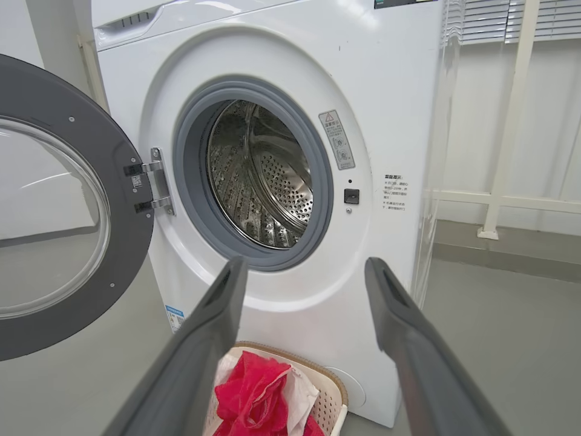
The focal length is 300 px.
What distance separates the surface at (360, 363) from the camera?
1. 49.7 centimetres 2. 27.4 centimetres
1
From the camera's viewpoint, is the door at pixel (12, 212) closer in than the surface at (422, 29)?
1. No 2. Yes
1
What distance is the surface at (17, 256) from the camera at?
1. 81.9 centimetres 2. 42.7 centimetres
2
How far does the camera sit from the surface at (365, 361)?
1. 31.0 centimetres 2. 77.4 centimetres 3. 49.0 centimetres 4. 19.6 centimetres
3
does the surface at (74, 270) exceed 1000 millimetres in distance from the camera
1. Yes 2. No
2
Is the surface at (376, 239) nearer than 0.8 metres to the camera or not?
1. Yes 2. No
1
